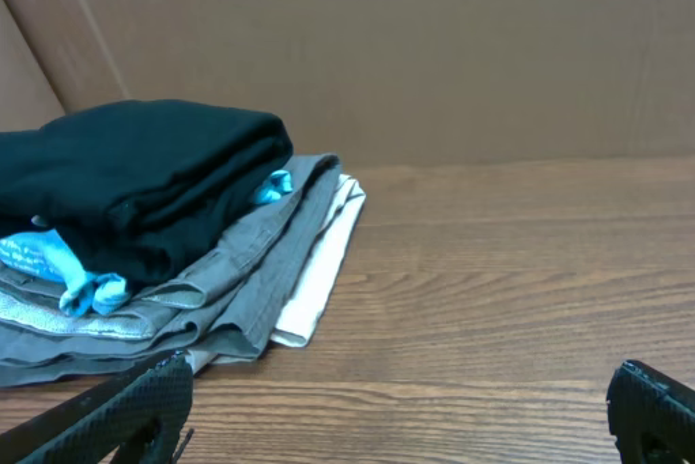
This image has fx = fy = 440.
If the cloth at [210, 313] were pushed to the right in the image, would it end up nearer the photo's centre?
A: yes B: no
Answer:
A
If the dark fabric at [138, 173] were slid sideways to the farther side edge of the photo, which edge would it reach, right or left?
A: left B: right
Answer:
B
